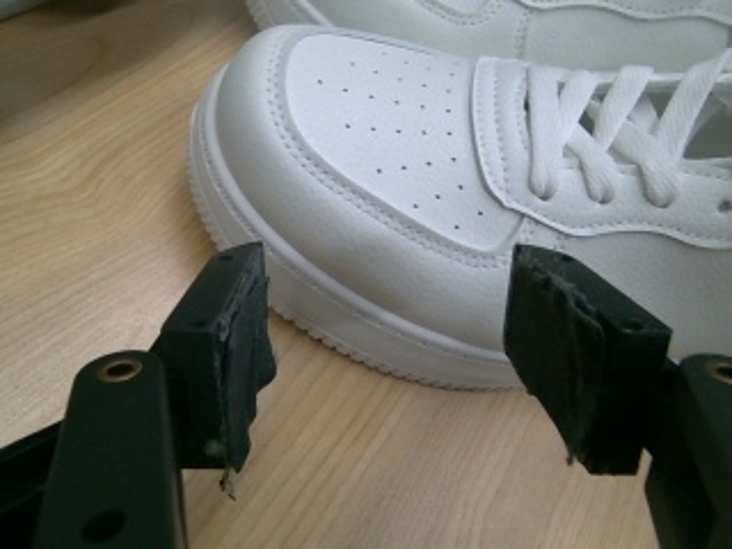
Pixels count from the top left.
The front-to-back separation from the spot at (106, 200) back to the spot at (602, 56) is 4.2 cm.
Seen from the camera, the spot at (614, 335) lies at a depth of 7.1 cm.
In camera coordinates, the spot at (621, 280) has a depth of 14.9 cm.
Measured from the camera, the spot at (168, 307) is 14.9 cm away.
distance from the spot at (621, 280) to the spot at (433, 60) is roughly 8.6 cm
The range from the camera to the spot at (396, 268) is 13.3 cm.
